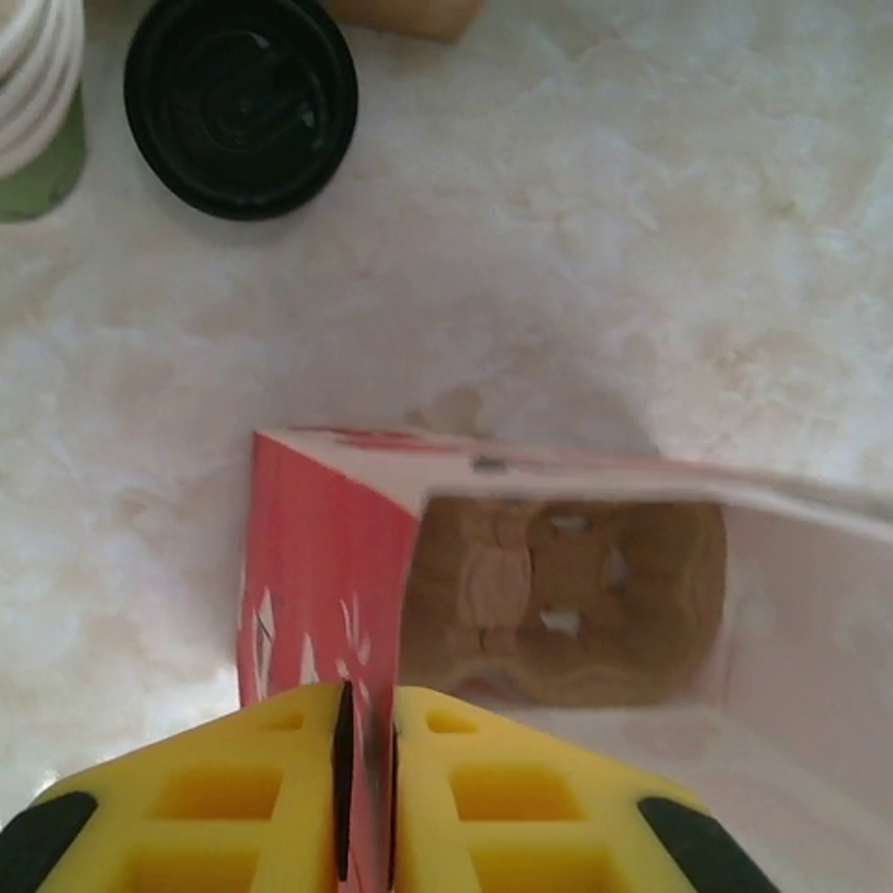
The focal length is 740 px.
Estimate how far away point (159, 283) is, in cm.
31.2
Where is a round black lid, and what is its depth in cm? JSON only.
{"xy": [240, 103], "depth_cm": 29.6}
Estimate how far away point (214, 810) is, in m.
0.073
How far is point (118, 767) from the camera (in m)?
0.069
